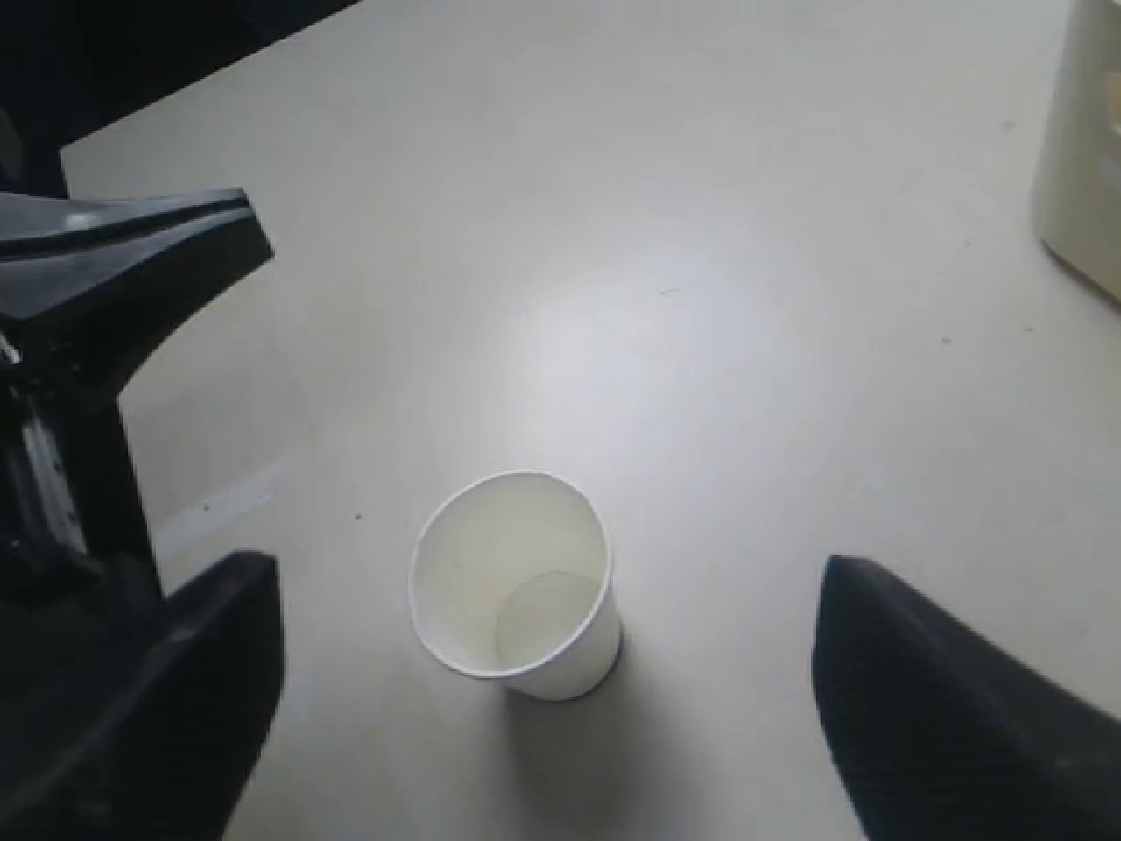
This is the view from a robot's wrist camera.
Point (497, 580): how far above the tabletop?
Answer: 2.5 cm
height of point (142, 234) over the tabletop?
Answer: 20.4 cm
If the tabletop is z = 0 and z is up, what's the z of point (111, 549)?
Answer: 2.0 cm
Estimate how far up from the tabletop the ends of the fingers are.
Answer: 24.0 cm
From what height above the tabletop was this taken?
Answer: 35.5 cm
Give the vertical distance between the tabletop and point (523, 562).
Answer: 2.2 cm
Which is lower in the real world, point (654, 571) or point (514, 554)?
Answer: point (654, 571)
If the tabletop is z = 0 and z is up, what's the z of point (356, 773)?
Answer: 0.0 cm
